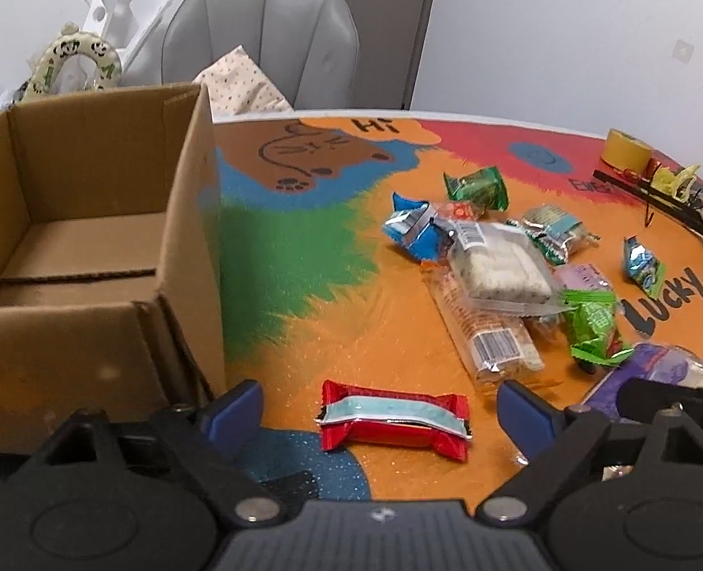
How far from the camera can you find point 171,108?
0.250 meters

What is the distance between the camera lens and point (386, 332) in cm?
24.1

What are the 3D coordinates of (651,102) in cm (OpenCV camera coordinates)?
(74.4, -46.5, 79.2)

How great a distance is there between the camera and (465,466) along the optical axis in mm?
181

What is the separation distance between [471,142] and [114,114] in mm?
407

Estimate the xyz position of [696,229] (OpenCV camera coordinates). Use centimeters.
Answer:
(45.8, -7.6, 42.4)

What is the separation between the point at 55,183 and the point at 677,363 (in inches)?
17.08

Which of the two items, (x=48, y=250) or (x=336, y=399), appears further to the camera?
(x=48, y=250)

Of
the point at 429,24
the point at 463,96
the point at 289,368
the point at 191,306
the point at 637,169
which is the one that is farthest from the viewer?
the point at 429,24

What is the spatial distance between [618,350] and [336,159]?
0.999ft

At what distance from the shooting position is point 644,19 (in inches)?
28.73

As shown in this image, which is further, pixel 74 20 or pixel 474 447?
pixel 74 20

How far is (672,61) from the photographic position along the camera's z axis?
2.283 ft

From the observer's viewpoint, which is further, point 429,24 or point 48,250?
point 429,24

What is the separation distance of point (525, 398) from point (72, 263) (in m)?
0.273

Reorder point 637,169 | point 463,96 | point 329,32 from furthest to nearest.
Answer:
point 463,96 > point 329,32 > point 637,169

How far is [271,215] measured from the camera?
316mm

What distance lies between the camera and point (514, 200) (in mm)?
390

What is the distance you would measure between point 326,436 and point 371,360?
0.056 m

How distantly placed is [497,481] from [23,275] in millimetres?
306

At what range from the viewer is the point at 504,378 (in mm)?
204

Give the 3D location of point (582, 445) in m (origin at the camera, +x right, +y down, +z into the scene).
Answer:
(0.047, 0.034, 0.074)

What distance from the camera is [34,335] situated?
9.9cm
